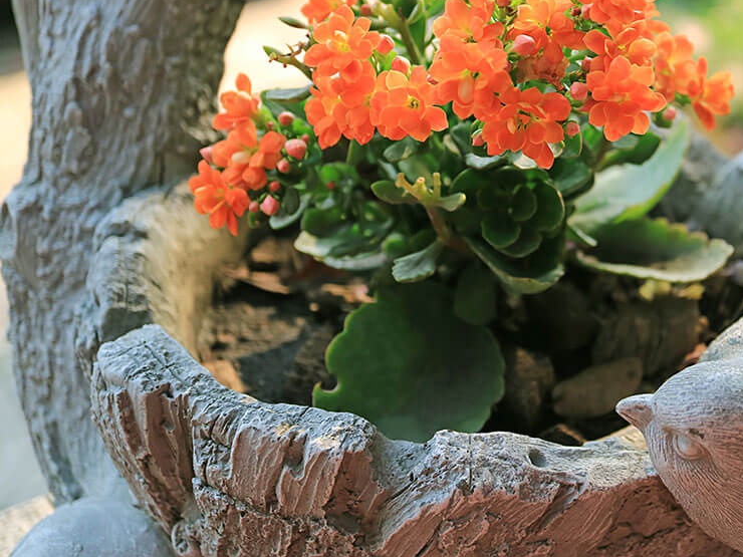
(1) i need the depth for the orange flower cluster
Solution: 14.0 in.
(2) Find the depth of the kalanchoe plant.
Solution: 16.4 in.
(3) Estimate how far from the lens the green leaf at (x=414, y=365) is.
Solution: 17.0 in.
